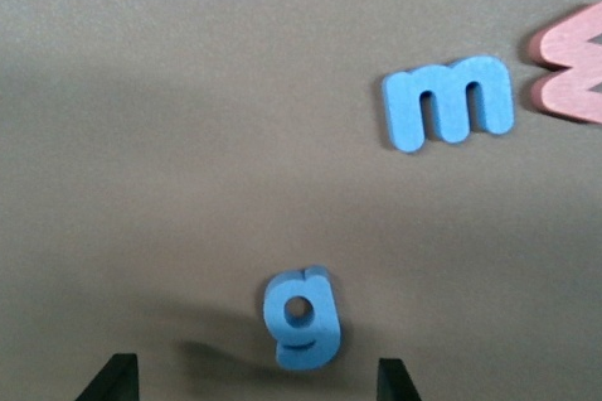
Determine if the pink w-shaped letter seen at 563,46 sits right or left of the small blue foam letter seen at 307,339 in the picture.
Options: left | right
right

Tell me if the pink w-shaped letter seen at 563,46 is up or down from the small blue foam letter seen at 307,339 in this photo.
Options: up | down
up

